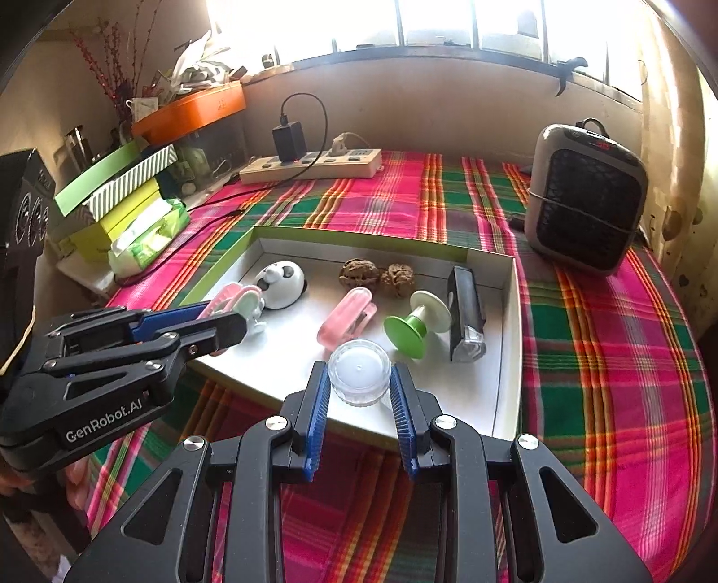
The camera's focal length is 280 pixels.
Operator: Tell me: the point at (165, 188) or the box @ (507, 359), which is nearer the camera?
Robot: Going with the box @ (507, 359).
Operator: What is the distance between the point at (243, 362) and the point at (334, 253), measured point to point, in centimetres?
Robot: Roughly 12.2 centimeters.
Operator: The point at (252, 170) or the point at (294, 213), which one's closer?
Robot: Pretty sure it's the point at (294, 213).
